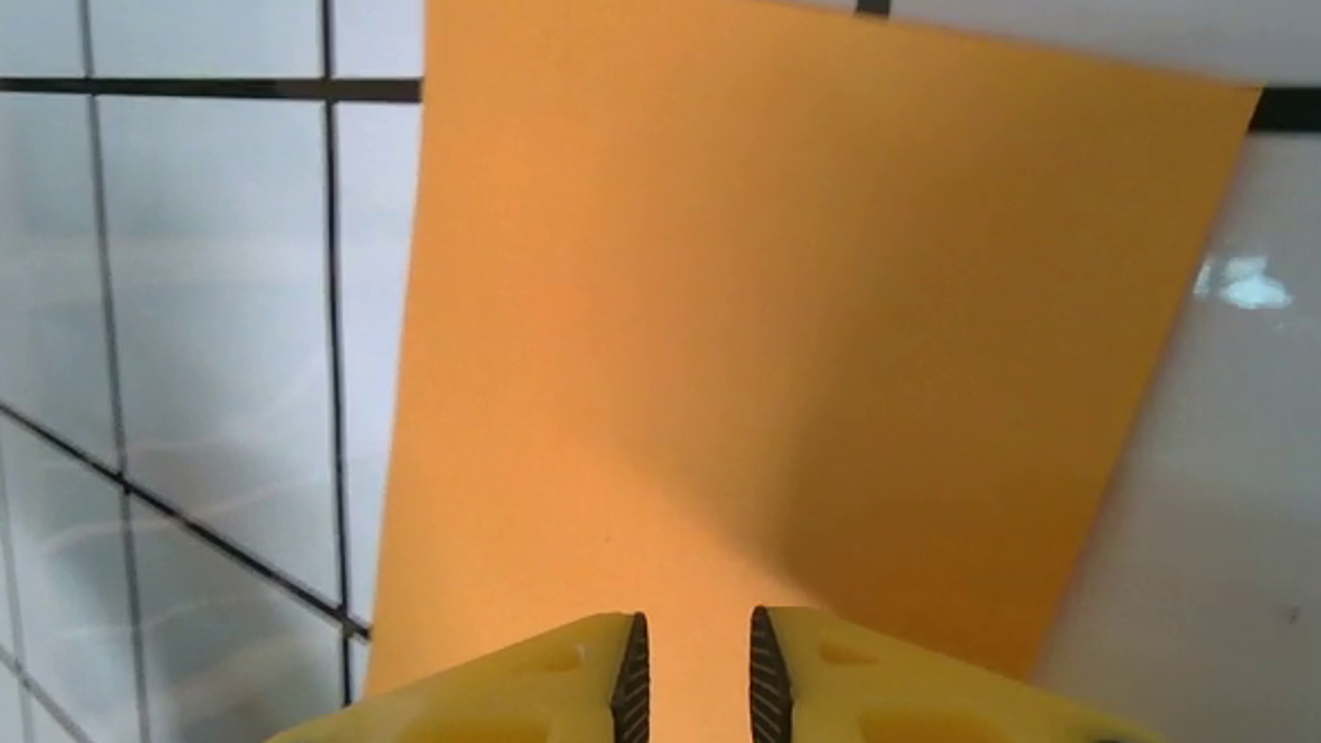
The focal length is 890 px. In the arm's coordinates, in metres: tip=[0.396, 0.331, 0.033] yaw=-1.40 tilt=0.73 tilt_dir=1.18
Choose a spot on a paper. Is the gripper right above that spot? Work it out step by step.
Paper: pixel (795, 296)
Spot straight below the gripper: (791, 599)
Gap right in the picture ≈ 0.002 m
Gap up in the picture ≈ 0.037 m
Picture right, in the arm's axes = (cos(yaw), sin(yaw)) = (cos(-1.40), sin(-1.40)) = (0.170, -0.985)
Picture up, in the arm's axes = (-sin(yaw), cos(yaw)) = (0.985, 0.170)
Move = gap right · picture right + gap up · picture up = 0.002 · (0.170, -0.985) + 0.037 · (0.985, 0.170) = (0.037, 0.004) m
Target = tip + move = (0.396, 0.331) + (0.037, 0.004) = (0.433, 0.335) m
Distance to move = √(0.037² + 0.004²) = 0.037 m
Lined up (within 0.02 m)? 0.037 ≥ 0.02, so no
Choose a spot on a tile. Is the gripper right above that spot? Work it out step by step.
Tile: pixel (213, 180)
Spot straight below the gripper: (791, 599)
Gap right in the picture ≈ -0.132 m
Gap up in the picture ≈ 0.058 m
Picture right, in the arm's axes = (cos(yaw), sin(yaw)) = (cos(-1.40), sin(-1.40)) = (0.170, -0.985)
Picture up, in the arm's axes = (-sin(yaw), cos(yaw)) = (0.985, 0.170)
Move = gap right · picture right + gap up · picture up = -0.132 · (0.170, -0.985) + 0.058 · (0.985, 0.170) = (0.035, 0.140) m
Target = tip + move = (0.396, 0.331) + (0.035, 0.140) = (0.431, 0.471) m
Distance to move = √(0.035² + 0.140²) = 0.144 m
Lined up (within 0.02 m)? 0.144 ≥ 0.02, so no
